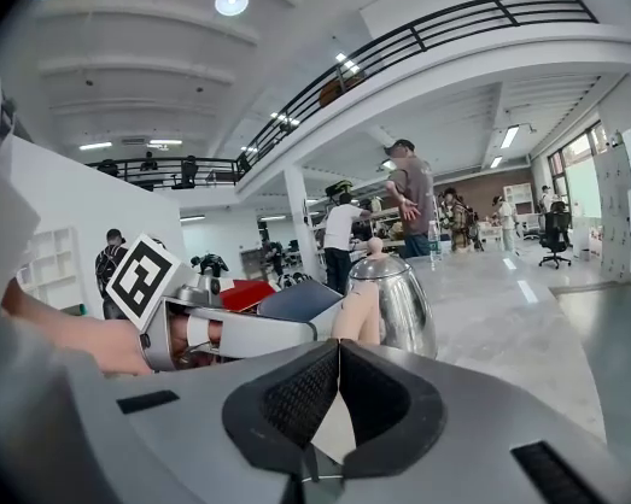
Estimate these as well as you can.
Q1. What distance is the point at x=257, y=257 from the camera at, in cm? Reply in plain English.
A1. The camera sees the point at x=257, y=257 at a depth of 598.7 cm.

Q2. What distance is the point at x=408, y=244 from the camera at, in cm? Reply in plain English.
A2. The camera sees the point at x=408, y=244 at a depth of 143.4 cm.

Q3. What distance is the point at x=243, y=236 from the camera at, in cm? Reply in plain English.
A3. The camera sees the point at x=243, y=236 at a depth of 572.6 cm.

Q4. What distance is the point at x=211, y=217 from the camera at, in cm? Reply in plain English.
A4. The camera sees the point at x=211, y=217 at a depth of 520.4 cm.

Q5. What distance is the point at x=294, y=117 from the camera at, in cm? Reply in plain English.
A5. The camera sees the point at x=294, y=117 at a depth of 298.6 cm.

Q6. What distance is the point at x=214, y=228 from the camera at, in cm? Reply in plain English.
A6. The camera sees the point at x=214, y=228 at a depth of 524.5 cm.

